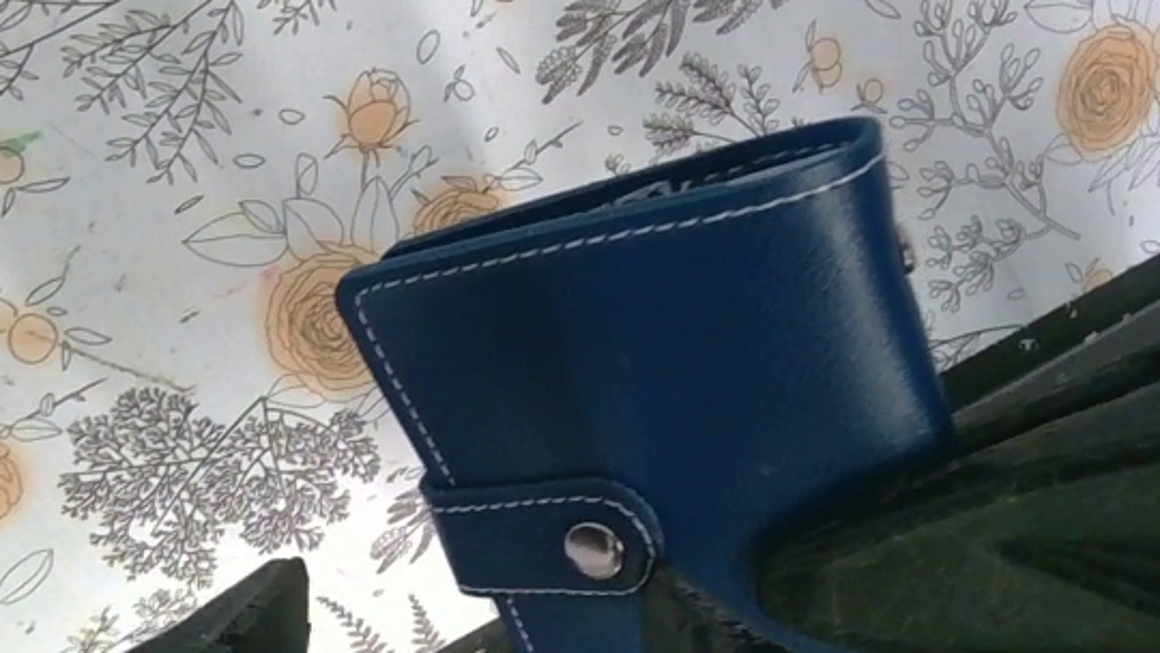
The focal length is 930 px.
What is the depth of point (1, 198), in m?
0.22
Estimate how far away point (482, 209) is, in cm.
25.5
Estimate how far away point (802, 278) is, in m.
0.10
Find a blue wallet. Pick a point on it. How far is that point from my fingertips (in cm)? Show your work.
Where the fingertips would meet: at (467, 579), depth ≈ 14.9 cm
Blue wallet: at (645, 340), depth ≈ 11.7 cm
Ahead = object depth - fingertip depth = 11.7 - 14.9 = -3.2 cm
Right of the fingertips ≈ 2.3 cm
Down from the fingertips ≈ -3.4 cm
Total distance = √(ahead² + right² + down²) = √((-3.2)² + 2.3² + (-3.4)²) = 5.2 cm
